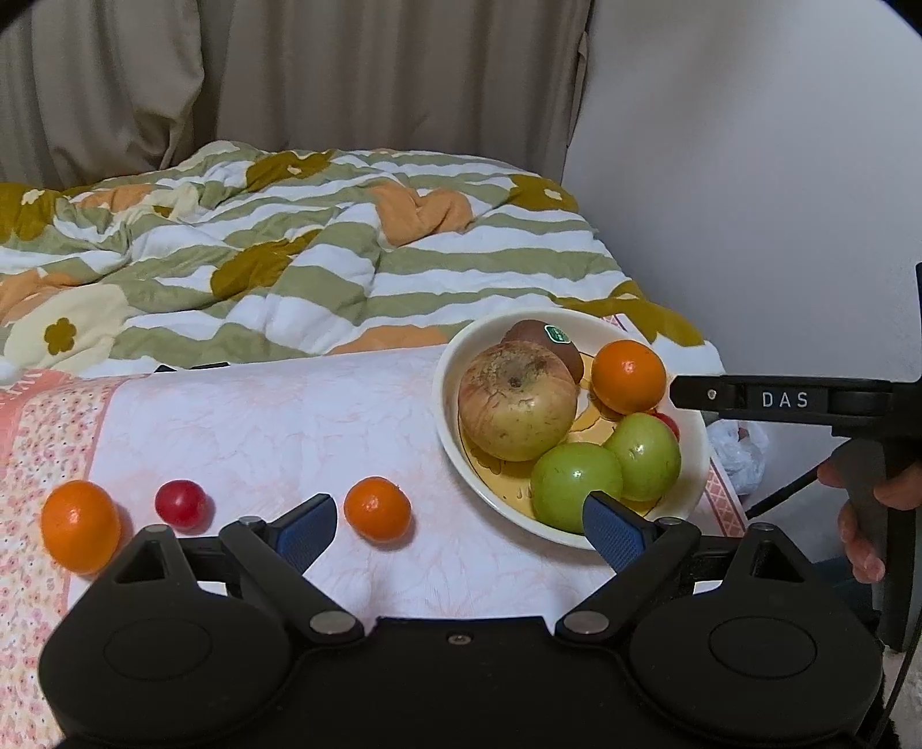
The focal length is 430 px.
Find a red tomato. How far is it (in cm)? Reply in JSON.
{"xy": [180, 503], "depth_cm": 20.3}
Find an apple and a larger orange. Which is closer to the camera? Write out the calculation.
Apple: at (517, 391), depth ≈ 23.6 cm
Larger orange: at (628, 373), depth ≈ 28.8 cm
Comparison: 23.6 < 28.8
Closer to the camera: apple
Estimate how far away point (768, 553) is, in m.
0.079
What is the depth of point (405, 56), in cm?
92.9
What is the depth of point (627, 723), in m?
0.039
